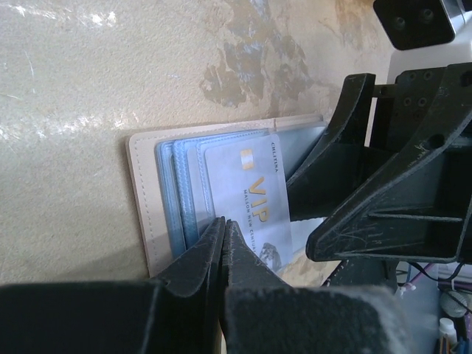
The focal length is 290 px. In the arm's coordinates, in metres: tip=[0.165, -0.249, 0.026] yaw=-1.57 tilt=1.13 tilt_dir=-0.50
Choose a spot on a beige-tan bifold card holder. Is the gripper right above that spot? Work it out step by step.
Beige-tan bifold card holder: pixel (159, 154)
Spot straight below the gripper: (204, 224)
Error right in the picture ≈ -0.032 m
Error up in the picture ≈ 0.035 m
Picture right, in the arm's axes = (cos(yaw), sin(yaw)) = (cos(-1.57), sin(-1.57)) = (0.001, -1.000)
Picture up, in the arm's axes = (-sin(yaw), cos(yaw)) = (1.000, 0.001)
Move = error right · picture right + error up · picture up = -0.032 · (0.001, -1.000) + 0.035 · (1.000, 0.001) = (0.035, 0.032) m
Goal = tip + move = (0.165, -0.249) + (0.035, 0.032) = (0.200, -0.217) m
Distance to move = √(0.035² + 0.032²) = 0.047 m
Lined up (within 0.02 m)? 0.047 ≥ 0.02, so no
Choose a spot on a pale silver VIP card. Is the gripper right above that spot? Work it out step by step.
Pale silver VIP card: pixel (248, 187)
Spot straight below the gripper: (204, 224)
Error right in the picture ≈ 0.018 m
Error up in the picture ≈ 0.021 m
Picture right, in the arm's axes = (cos(yaw), sin(yaw)) = (cos(-1.57), sin(-1.57)) = (0.001, -1.000)
Picture up, in the arm's axes = (-sin(yaw), cos(yaw)) = (1.000, 0.001)
Move = error right · picture right + error up · picture up = 0.018 · (0.001, -1.000) + 0.021 · (1.000, 0.001) = (0.021, -0.018) m
Goal = tip + move = (0.165, -0.249) + (0.021, -0.018) = (0.186, -0.267) m
Distance to move = √(0.021² + (-0.018)²) = 0.028 m
Lined up (within 0.02 m)? 0.028 ≥ 0.02, so no
